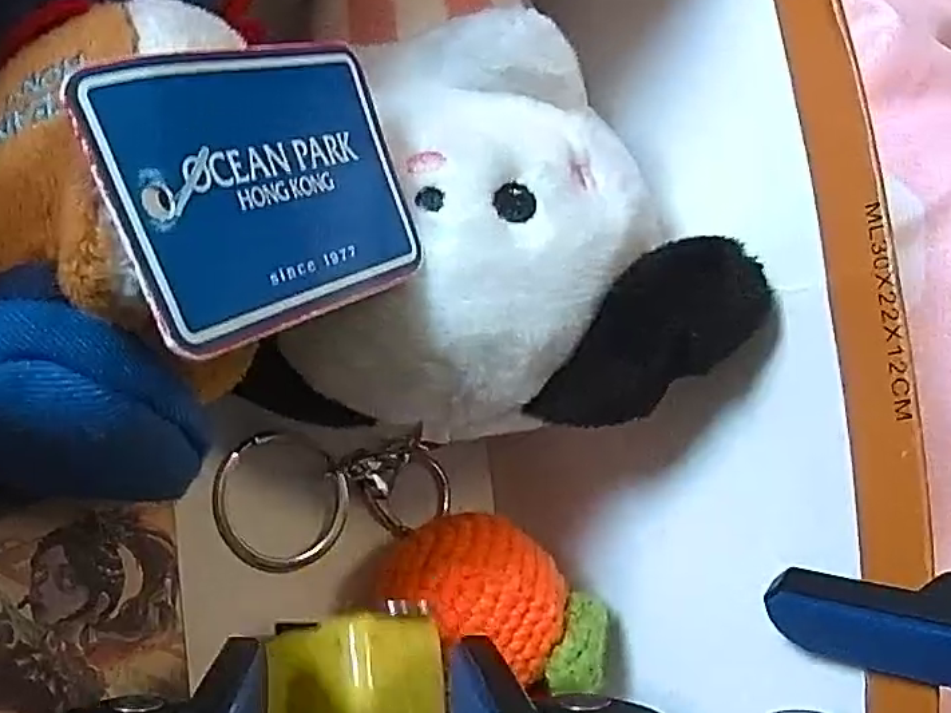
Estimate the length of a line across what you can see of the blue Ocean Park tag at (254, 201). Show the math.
True size ≈ 3.9 cm
Edge pixels: (203, 54), (297, 324)
Size in pixels = √((297 - 203)² + (324 - 54)²) = 286 px
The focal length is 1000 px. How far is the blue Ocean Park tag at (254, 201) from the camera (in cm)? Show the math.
Depth = focal length × true size / size in pixels = 1000 × 3.9 / 286 = 13.6 cm
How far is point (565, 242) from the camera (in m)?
0.16
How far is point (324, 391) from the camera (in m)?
0.18
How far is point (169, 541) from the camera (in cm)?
17.2
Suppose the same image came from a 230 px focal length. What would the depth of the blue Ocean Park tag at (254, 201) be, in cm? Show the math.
Depth = focal length × true size / size in pixels = 230 × 3.9 / 286 = 3.1 cm
